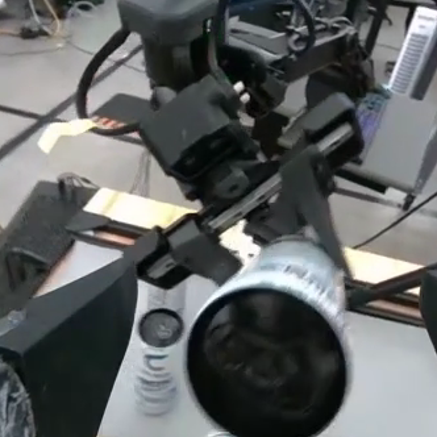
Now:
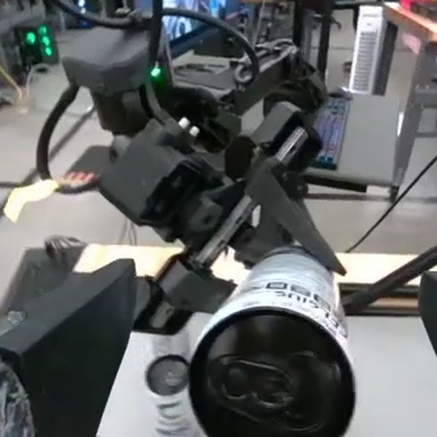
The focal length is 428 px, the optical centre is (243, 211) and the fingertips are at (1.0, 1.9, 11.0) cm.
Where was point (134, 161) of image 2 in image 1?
[179, 113]
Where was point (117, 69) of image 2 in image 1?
[173, 19]
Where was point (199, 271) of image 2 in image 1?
[209, 235]
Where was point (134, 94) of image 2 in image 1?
[185, 48]
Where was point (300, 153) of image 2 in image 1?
[340, 148]
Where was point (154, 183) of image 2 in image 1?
[194, 139]
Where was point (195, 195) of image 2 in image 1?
[227, 161]
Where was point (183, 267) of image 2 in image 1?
[196, 228]
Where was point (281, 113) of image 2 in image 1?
[333, 105]
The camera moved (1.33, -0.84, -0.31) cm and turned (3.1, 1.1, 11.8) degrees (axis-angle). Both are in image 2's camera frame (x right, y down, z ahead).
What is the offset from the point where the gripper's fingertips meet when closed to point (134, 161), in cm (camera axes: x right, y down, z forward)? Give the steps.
Match in image 1: (179, 113)
Lens distortion: small
With the camera's turn undone = (179, 113) rotated by (-3.1, -1.1, -11.8) degrees = (155, 152)
Shift in x = 155 − 134 = 21 px
Pixels from centre = 155 − 243 = -88 px
Depth = (focal length × move right − pixels from centre × move ahead) ÷ shift = (428 × 1.33 − (-88) × (-0.31)) ÷ 21 = (569.24 − 27.28) ÷ 21 = 541.96 ÷ 21 = 25.8 cm
Right of the camera = (x − centre x) × depth ÷ focal length = (134 − 243) × 25.8 ÷ 428 = -6.6 cm
Down from the camera = (y − centre y) × depth ÷ focal length = (161 − 211) × 25.8 ÷ 428 = -3.0 cm
From the fingertips = (right, down, depth) − fingertips = (-6.6, -3.0, 25.8) − (1.0, 1.9, 11.0) = (-7.6, -4.9, 14.8) cm
If I closed now, would that point be between the fingertips? no
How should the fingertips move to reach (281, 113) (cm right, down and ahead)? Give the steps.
Match in image 1: (333, 105)
Lens distortion: small
With the camera's turn undone = (333, 105) rotated by (-3.1, -1.1, -11.8) degrees = (303, 114)
Shift in x = 303 − 281 = 22 px
Pixels from centre = 303 − 243 = 60 px
Depth = (focal length × move right − pixels from centre × move ahead) ÷ shift = (428 × 1.33 − 60 × (-0.31)) ÷ 22 = (569.24 − (-18.6)) ÷ 22 = 587.84 ÷ 22 = 26.7 cm
Right of the camera = (x − centre x) × depth ÷ focal length = (281 − 243) × 26.7 ÷ 428 = 2.4 cm
Down from the camera = (y − centre y) × depth ÷ focal length = (113 − 211) × 26.7 ÷ 428 = -6.1 cm
From the fingertips = (right, down, depth) − fingertips = (2.4, -6.1, 26.7) − (1.0, 1.9, 11.0) = (1.4, -8.0, 15.7) cm
If I closed now, would that point be between the fingertips? no
